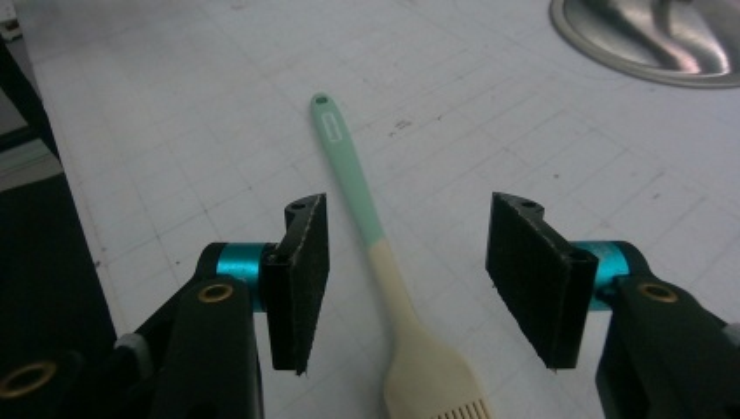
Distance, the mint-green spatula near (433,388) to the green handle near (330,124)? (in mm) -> 144
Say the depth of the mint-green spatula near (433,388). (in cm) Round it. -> 12
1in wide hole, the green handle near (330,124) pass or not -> yes
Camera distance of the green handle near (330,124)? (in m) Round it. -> 0.21
